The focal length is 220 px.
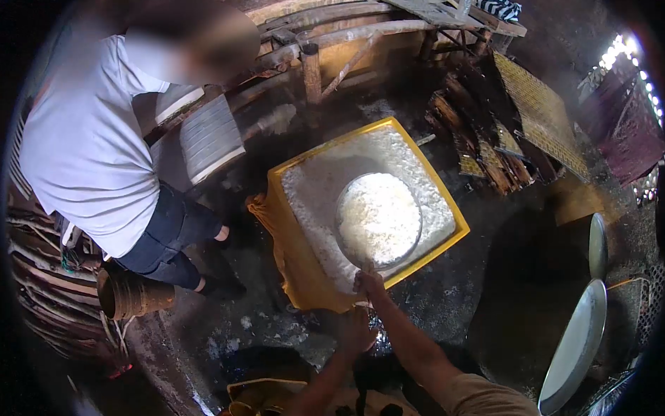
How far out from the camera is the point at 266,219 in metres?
0.839

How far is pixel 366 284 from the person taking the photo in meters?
0.558

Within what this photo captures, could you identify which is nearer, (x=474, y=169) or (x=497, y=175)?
(x=497, y=175)

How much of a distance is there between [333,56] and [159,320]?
92.56 inches

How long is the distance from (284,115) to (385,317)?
91.5 cm

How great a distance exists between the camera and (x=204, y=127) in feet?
2.760

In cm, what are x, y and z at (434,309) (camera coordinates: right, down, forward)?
(62.7, 63.0, 114.3)

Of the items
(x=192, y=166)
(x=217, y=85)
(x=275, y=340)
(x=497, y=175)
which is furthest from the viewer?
(x=275, y=340)

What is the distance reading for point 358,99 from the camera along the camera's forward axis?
4.938ft

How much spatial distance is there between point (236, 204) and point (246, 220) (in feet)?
0.413

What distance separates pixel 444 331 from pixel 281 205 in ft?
3.996

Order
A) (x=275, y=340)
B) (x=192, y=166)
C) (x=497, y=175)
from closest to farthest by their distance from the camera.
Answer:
(x=497, y=175)
(x=192, y=166)
(x=275, y=340)

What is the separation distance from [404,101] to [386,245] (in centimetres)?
136.7

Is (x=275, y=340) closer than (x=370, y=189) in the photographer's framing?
No

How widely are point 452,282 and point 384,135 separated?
1023 millimetres

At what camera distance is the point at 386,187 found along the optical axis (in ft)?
2.124

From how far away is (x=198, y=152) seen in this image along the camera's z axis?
0.810 m

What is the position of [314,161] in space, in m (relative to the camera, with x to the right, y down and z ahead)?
(-0.066, -0.170, 0.787)

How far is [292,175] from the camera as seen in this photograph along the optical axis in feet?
2.543

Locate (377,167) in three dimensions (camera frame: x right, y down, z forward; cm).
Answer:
(16.5, -14.9, 77.9)

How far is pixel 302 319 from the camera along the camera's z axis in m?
1.180

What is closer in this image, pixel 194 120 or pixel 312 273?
pixel 312 273

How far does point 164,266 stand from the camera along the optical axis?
52.6 cm
